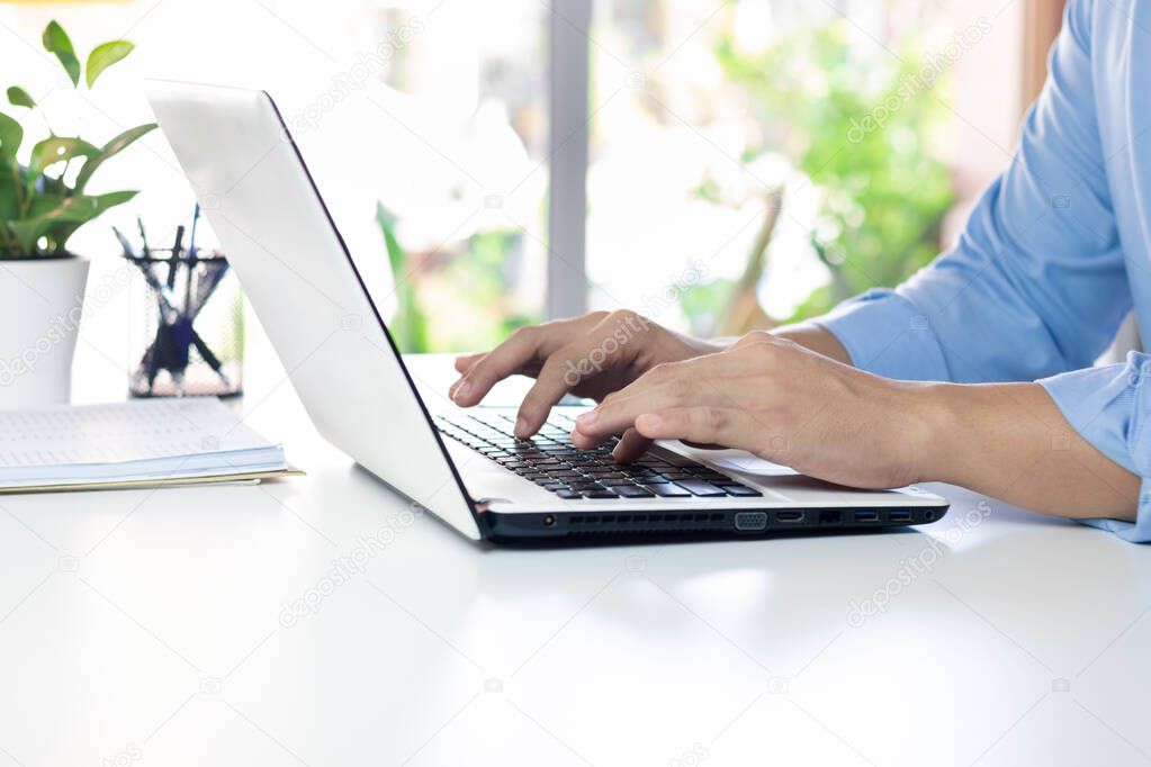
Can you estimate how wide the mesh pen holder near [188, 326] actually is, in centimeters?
about 7.8 cm
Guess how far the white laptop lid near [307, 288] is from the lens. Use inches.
about 38.4 in
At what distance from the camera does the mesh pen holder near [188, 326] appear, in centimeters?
about 136.4 cm
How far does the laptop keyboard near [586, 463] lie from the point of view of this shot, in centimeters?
about 103.6 cm
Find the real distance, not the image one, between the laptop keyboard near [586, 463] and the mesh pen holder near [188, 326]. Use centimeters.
about 44.1 cm
